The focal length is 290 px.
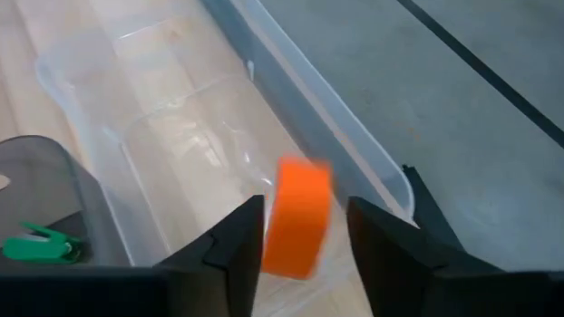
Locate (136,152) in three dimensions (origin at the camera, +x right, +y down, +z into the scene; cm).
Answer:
(-11.5, -0.5, 23.2)

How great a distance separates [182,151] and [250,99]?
73mm

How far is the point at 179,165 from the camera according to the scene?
0.229 meters

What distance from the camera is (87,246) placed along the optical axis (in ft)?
0.653

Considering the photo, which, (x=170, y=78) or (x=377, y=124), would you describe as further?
(x=377, y=124)

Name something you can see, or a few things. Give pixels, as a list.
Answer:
- orange tape roll (296,227)

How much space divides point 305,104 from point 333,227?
9.9 cm

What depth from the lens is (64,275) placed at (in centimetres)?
3.4

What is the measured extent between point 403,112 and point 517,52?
0.737 meters

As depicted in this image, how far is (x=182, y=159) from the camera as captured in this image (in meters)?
0.231

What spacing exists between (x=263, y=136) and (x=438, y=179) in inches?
44.23

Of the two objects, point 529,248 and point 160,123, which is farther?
point 529,248

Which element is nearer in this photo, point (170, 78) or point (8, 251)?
point (8, 251)

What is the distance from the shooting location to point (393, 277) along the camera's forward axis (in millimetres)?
71

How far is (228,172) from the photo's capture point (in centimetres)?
22.8

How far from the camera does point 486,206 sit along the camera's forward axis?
112.7 cm

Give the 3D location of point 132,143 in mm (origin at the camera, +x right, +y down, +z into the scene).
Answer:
(-120, -12, 235)

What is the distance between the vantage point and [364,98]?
130.6cm
